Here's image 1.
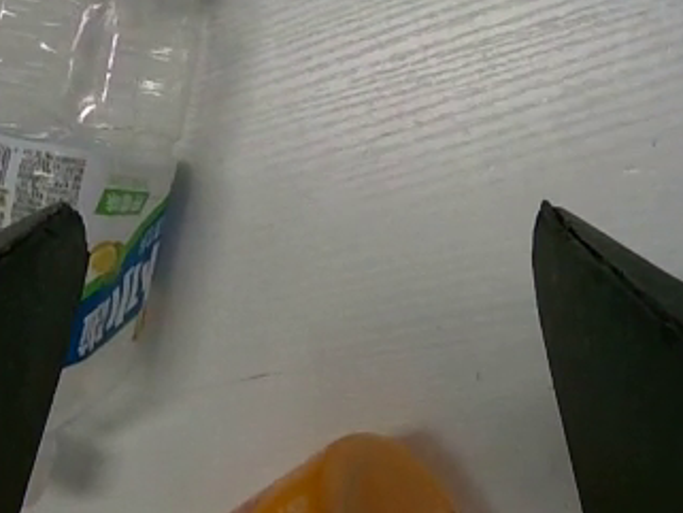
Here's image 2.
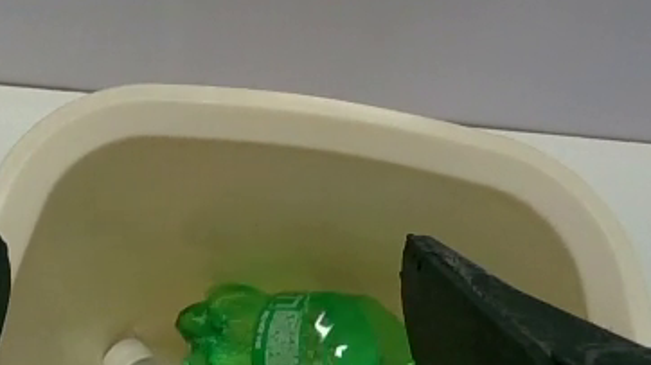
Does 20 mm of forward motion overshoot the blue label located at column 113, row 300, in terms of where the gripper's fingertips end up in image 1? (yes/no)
no
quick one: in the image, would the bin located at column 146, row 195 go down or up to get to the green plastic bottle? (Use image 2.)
down
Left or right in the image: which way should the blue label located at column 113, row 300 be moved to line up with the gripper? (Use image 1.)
right
